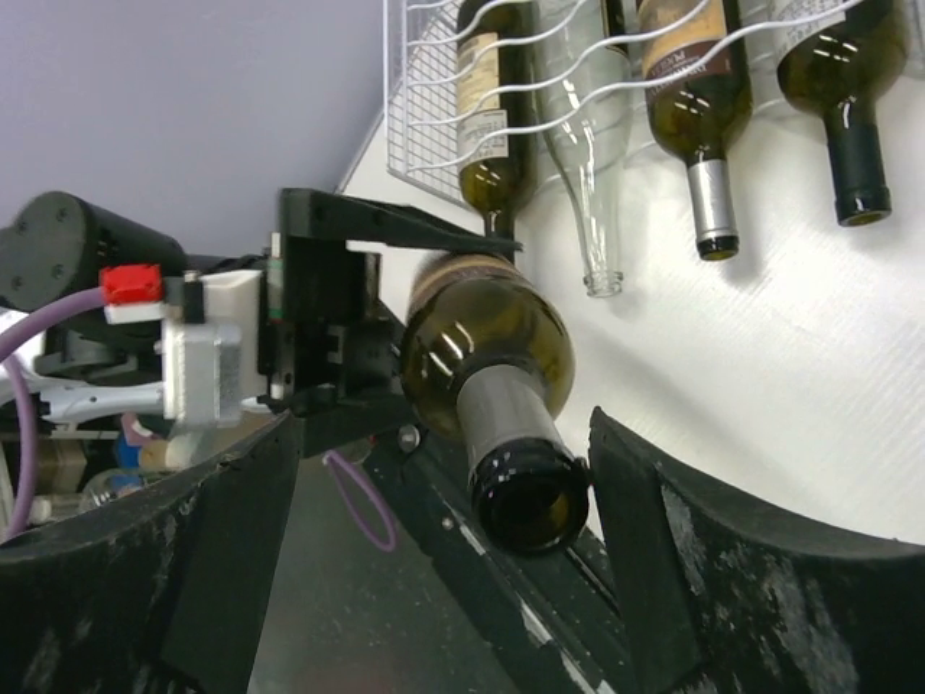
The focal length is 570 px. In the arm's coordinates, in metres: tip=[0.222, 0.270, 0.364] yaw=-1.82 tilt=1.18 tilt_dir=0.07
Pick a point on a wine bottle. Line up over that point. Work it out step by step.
Wine bottle: at (843, 58)
Where the gripper would land: (743, 446)
Gap right in the picture ≈ 0.097 m
Gap up in the picture ≈ 0.236 m
Picture right, in the arm's axes = (cos(yaw), sin(yaw)) = (cos(-1.82), sin(-1.82)) = (-0.247, -0.969)
Picture up, in the arm's axes = (-sin(yaw), cos(yaw)) = (0.969, -0.247)
Move = gap right · picture right + gap up · picture up = 0.097 · (-0.247, -0.969) + 0.236 · (0.969, -0.247) = (0.205, -0.152) m
New position = tip + move = (0.222, 0.270) + (0.205, -0.152) = (0.427, 0.118) m
Distance to move = √(0.205² + (-0.152)²) = 0.255 m
Lined up before moving (within 0.02 m)? 0.255 ≥ 0.02, so no
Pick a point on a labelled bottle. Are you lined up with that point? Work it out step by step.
Labelled bottle: at (588, 143)
Where the gripper would land: (743, 446)
Gap right in the picture ≈ -0.081 m
Gap up in the picture ≈ 0.249 m
Picture right, in the arm's axes = (cos(yaw), sin(yaw)) = (cos(-1.82), sin(-1.82)) = (-0.247, -0.969)
Picture up, in the arm's axes = (-sin(yaw), cos(yaw)) = (0.969, -0.247)
Move = gap right · picture right + gap up · picture up = -0.081 · (-0.247, -0.969) + 0.249 · (0.969, -0.247) = (0.261, 0.017) m
New position = tip + move = (0.222, 0.270) + (0.261, 0.017) = (0.483, 0.287) m
Distance to move = √(0.261² + 0.017²) = 0.262 m
Lined up (within 0.02 m)? 0.262 ≥ 0.02, so no
